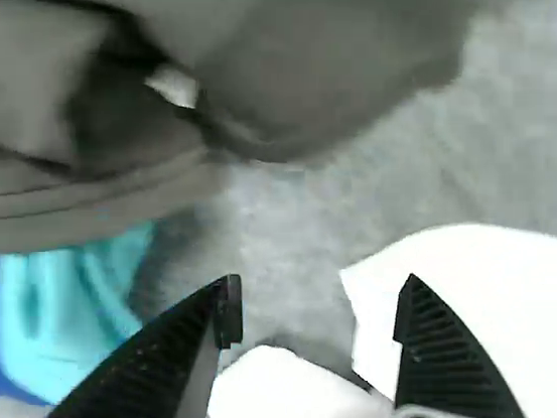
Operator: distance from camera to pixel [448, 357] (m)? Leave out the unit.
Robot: 0.09
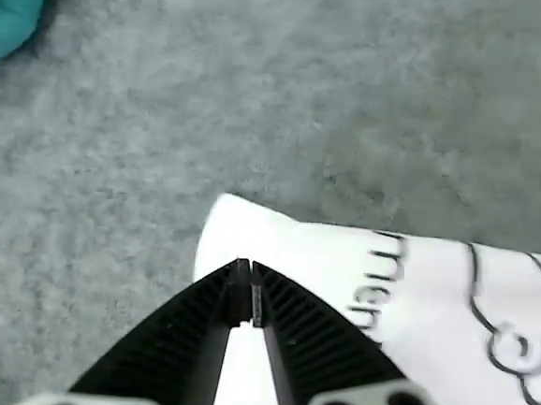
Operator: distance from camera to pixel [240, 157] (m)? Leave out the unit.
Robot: 0.16
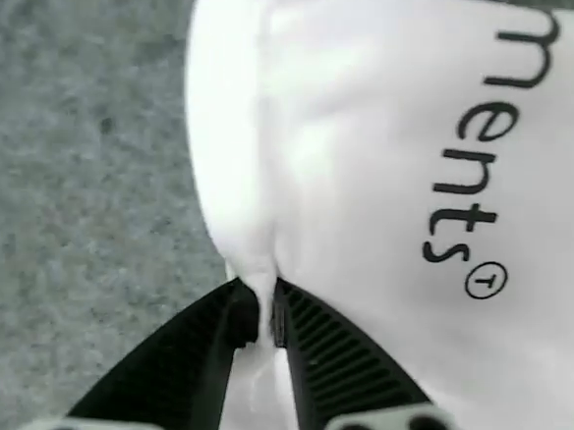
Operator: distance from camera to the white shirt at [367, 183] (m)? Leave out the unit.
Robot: 0.11
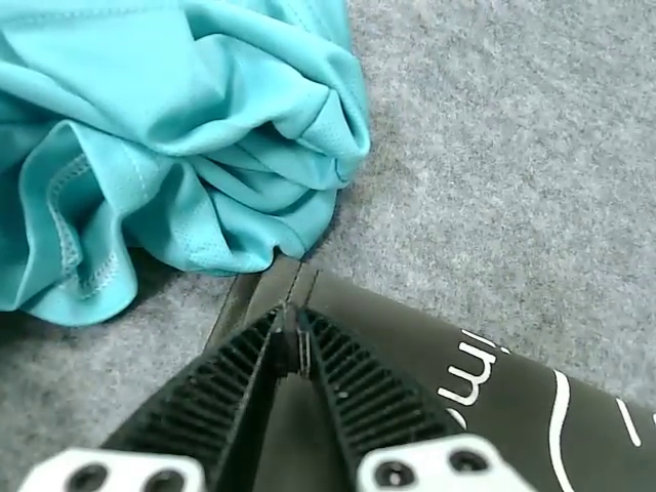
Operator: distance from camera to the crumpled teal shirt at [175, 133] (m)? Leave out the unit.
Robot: 0.14
